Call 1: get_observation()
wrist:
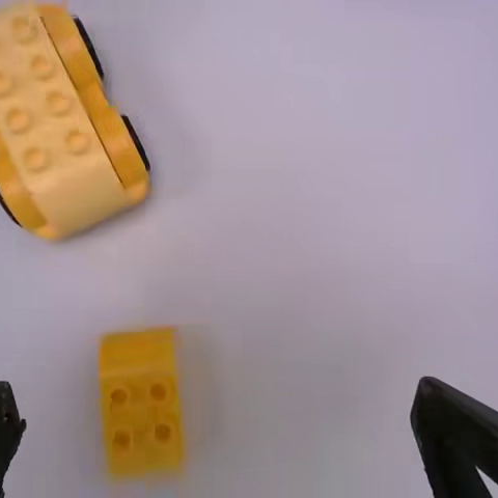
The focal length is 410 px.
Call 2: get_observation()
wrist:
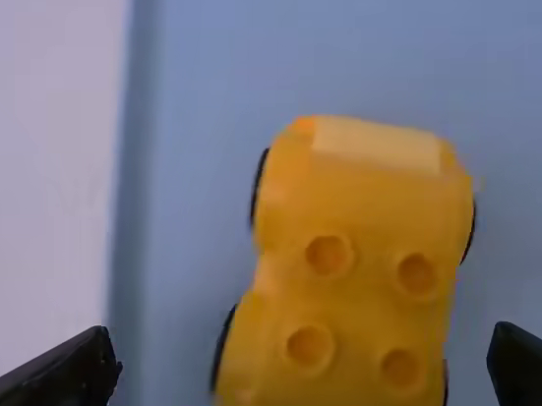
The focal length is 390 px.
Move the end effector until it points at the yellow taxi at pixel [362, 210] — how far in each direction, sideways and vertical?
11 millimetres to the right, 39 millimetres up
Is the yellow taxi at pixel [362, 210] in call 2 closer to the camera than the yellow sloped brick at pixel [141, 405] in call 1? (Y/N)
Y
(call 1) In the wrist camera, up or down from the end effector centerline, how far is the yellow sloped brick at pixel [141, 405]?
51 millimetres down
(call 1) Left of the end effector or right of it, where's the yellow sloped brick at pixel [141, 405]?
left
